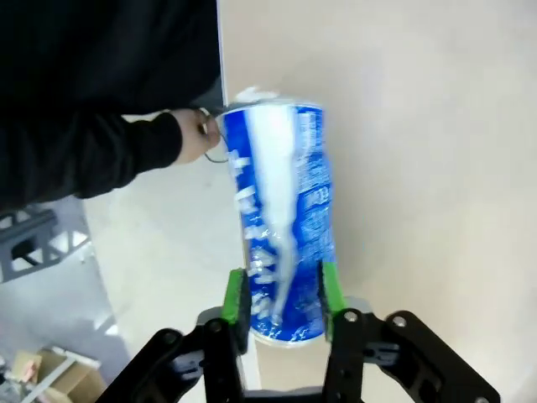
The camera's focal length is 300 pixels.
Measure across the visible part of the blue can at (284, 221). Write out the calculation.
Real span ≈ 4.3 cm
Edges: (243, 228), (330, 215)
Apparent span = √((330 - 243)² + (228 - 215)²) = 88 px
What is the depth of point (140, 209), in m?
1.21
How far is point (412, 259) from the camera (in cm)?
17.6
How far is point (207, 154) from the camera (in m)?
1.09
